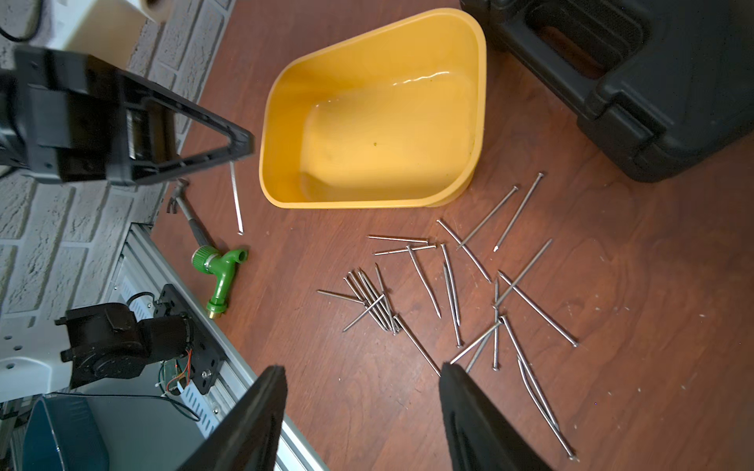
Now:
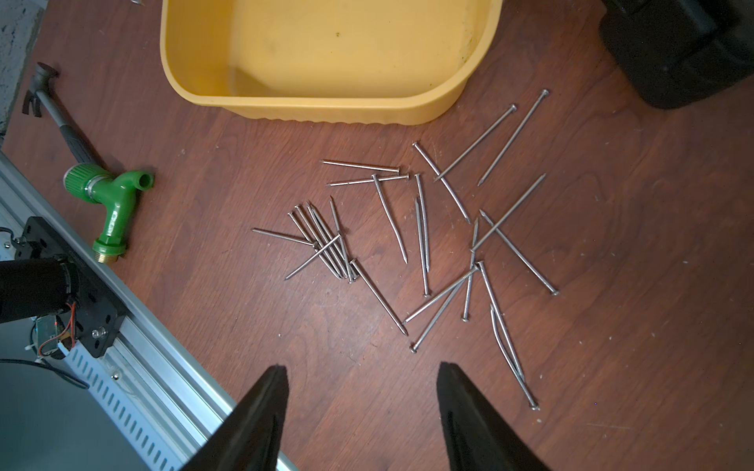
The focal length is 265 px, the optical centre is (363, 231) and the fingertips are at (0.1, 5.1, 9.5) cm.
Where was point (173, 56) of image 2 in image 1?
[266, 173]
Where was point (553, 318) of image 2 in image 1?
[579, 369]
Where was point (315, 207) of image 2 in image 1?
[364, 272]
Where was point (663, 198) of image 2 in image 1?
[666, 257]
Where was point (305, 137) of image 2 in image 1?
[354, 218]
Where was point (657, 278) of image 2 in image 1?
[675, 330]
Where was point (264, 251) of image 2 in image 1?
[326, 308]
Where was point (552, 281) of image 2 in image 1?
[571, 333]
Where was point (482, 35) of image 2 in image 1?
[475, 139]
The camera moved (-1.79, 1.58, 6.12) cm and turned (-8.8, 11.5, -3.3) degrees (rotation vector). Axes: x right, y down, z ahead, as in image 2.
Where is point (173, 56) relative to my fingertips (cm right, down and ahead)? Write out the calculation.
Match in image 1: (266, 173)
Lens distortion: small, but non-square pixels can throw off triangulation
Depth ≈ 20.4 cm
Right of the camera ≈ -14.7 cm
Down from the camera ≈ -12.6 cm
Offset = (right, down, depth) − fingertips = (-14.7, -12.6, 20.4) − (0.1, 5.1, 9.5) = (-14.8, -17.7, 10.9) cm
Between the fingers? no
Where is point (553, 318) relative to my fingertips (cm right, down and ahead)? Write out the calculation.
Match in image 1: (579, 369)
Lens distortion: small
Corrected for the turn = (579, 369) rotated by (8.8, -11.5, 3.3) degrees = (487, 316)
Parallax in x = 487 − 553 = -66 px
Pixels from centre = 487 − 363 = 124 px
Depth = (focal length × move right − pixels from centre × move ahead) ÷ parallax = (265 × (-1.79) − 124 × 6.12) ÷ (-66) = (-474.35 − 758.88) ÷ (-66) = -1233.23 ÷ (-66) = 18.7 cm
Right of the camera ≈ 13.5 cm
Down from the camera ≈ 5.8 cm
Offset = (right, down, depth) − fingertips = (13.5, 5.8, 18.7) − (0.1, 5.1, 9.5) = (13.4, 0.7, 9.2) cm
Between the fingers? no
